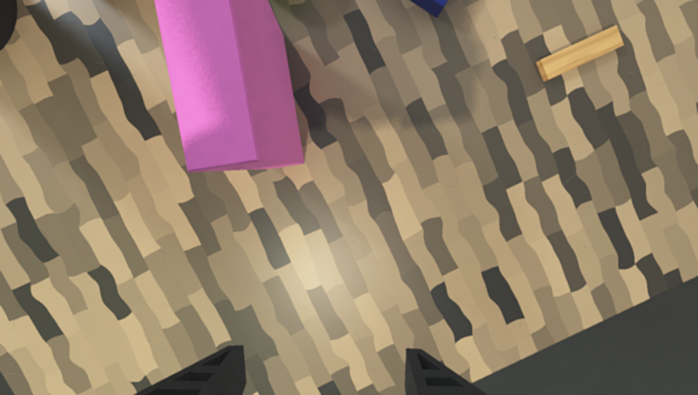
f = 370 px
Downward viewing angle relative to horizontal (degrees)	85°
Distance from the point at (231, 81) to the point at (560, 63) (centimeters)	27.1cm
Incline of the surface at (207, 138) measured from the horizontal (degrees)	0°
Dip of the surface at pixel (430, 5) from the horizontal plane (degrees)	90°
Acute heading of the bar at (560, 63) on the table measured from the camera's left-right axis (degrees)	25°
